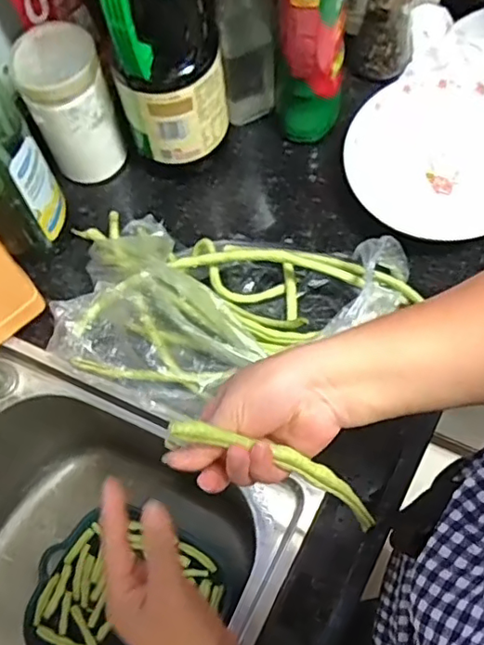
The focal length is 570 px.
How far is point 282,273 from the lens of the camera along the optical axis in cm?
61.0

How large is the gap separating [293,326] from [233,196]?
0.188 m

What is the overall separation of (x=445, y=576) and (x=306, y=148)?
529 mm

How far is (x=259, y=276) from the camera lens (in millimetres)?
624

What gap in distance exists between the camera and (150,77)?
59.7cm

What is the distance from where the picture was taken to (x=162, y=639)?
29.8 cm

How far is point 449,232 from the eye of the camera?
63.0cm

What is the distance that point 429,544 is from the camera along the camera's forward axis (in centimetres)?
30.3

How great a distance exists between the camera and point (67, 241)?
2.202 ft

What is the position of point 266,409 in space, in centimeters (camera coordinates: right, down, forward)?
(1.5, 5.9, 35.3)

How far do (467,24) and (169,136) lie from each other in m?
0.353

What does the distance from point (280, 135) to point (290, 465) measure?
0.468 meters

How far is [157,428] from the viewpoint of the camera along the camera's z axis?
568 mm

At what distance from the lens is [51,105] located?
62.4 centimetres

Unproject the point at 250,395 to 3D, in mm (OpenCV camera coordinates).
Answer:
(5, 51, 356)

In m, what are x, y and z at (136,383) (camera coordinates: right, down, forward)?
(-0.105, 0.068, 0.561)
